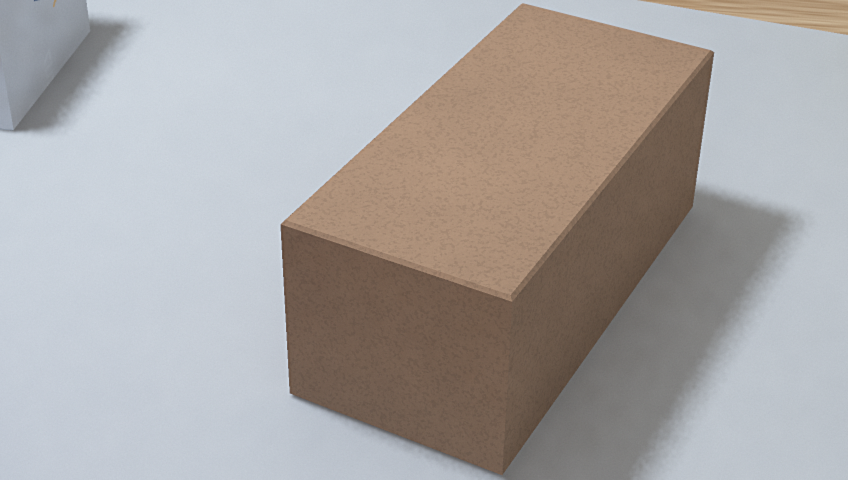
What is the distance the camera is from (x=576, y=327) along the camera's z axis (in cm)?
33.5

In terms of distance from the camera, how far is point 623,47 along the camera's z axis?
37.4cm

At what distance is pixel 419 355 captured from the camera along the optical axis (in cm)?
31.1

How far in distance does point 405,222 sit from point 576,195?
3.8 cm

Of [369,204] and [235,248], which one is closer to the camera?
[369,204]

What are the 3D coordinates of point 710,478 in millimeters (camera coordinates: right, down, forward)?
(61, 51, 319)

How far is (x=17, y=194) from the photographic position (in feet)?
1.324

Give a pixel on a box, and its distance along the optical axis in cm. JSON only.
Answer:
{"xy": [493, 232], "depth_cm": 30.8}

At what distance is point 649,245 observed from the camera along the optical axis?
1.220 feet

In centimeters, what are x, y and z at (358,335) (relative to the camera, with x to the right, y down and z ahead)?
(-1.4, 2.0, 31.7)

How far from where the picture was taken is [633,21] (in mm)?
490

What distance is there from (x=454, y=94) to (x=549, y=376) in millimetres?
72

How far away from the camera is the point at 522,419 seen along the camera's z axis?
319 millimetres

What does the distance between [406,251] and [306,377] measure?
4.7cm

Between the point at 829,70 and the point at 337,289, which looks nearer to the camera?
the point at 337,289

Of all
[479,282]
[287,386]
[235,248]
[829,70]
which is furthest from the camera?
[829,70]

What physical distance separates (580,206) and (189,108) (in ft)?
0.542

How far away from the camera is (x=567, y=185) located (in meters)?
0.322
